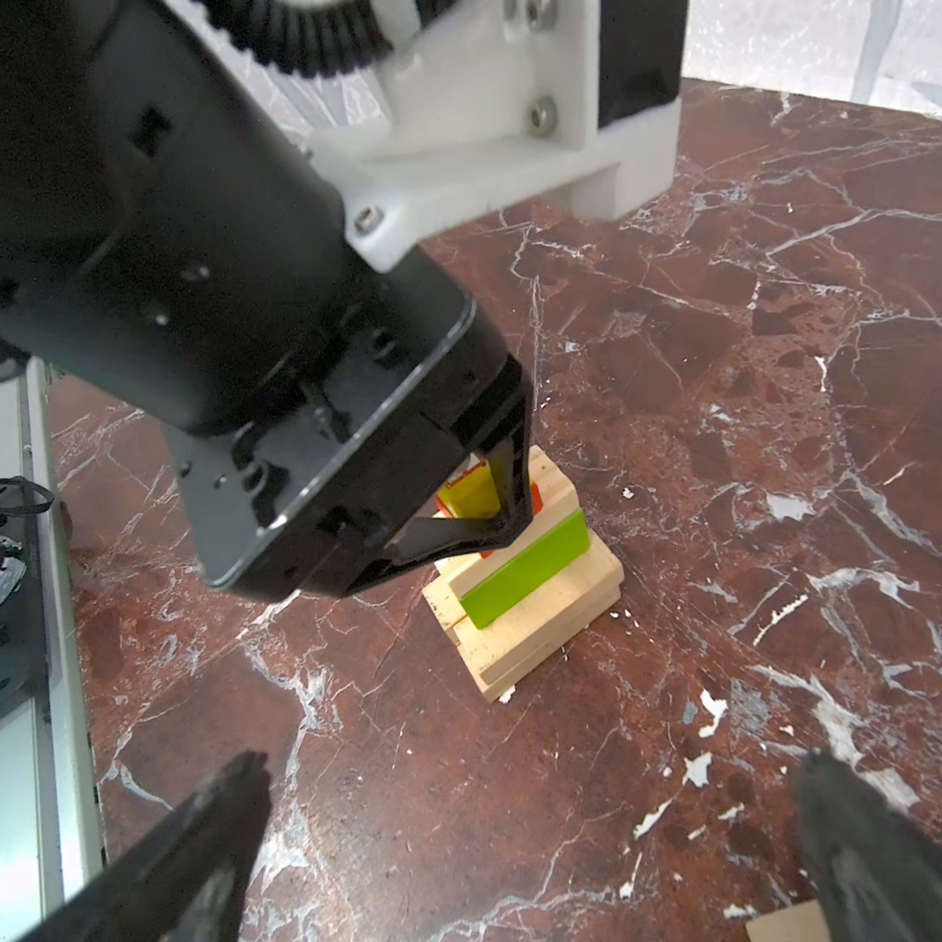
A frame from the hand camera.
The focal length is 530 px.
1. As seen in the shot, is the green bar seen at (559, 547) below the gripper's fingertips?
No
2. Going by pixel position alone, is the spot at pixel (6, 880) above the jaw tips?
No
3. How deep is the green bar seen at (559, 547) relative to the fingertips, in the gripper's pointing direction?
About 126 mm
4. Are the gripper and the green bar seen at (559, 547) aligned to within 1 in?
No
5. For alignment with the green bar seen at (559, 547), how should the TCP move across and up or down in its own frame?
16 mm to the right; 39 mm down
